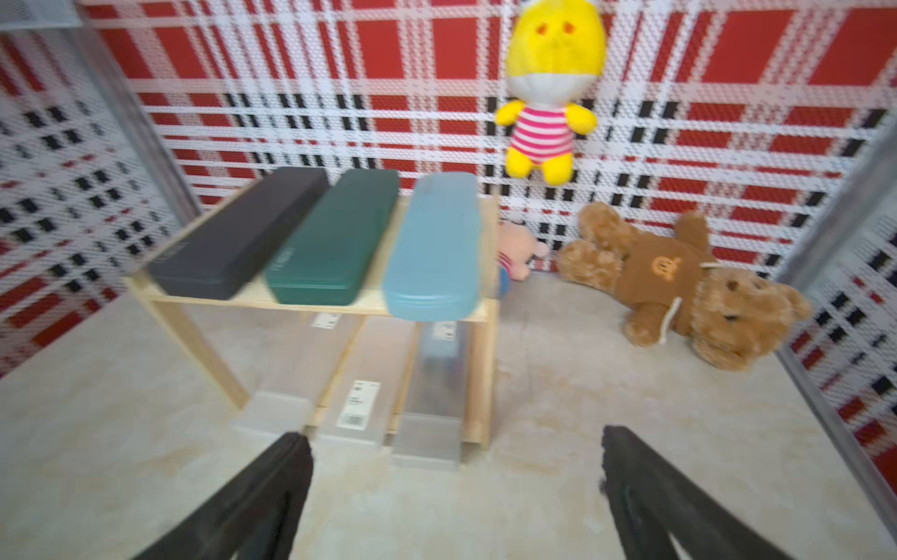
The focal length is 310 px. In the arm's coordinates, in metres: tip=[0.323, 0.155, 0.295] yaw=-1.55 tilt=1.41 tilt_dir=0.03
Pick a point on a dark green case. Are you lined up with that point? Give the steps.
Dark green case: at (316, 271)
Spot straight below the gripper: below the image
Error right in the image ≈ -0.113 m
Error up in the image ≈ 0.158 m
Image right, in the arm's axes = (cos(yaw), sin(yaw)) = (cos(-1.55), sin(-1.55)) = (0.021, -1.000)
Image up, in the arm's axes = (-sin(yaw), cos(yaw)) = (1.000, 0.021)
Move = error right × image right + error up × image up = -0.113 × (0.021, -1.000) + 0.158 × (1.000, 0.021) = (0.156, 0.116) m
New position = tip + move = (0.323, 0.155) + (0.156, 0.116) = (0.479, 0.271) m
Length of the move = √(0.156² + 0.116²) = 0.194 m
Lined up (within 0.02 m)? 0.194 ≥ 0.02, so no
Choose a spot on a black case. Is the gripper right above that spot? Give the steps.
Black case: at (207, 267)
Spot straight below the gripper: below the image
Error right in the image ≈ -0.203 m
Error up in the image ≈ 0.160 m
Image right, in the arm's axes = (cos(yaw), sin(yaw)) = (cos(-1.55), sin(-1.55)) = (0.021, -1.000)
Image up, in the arm's axes = (-sin(yaw), cos(yaw)) = (1.000, 0.021)
Move = error right × image right + error up × image up = -0.203 × (0.021, -1.000) + 0.160 × (1.000, 0.021) = (0.156, 0.206) m
New position = tip + move = (0.323, 0.155) + (0.156, 0.206) = (0.479, 0.361) m
Length of the move = √(0.156² + 0.206²) = 0.258 m
Lined up (within 0.02 m)? 0.258 ≥ 0.02, so no
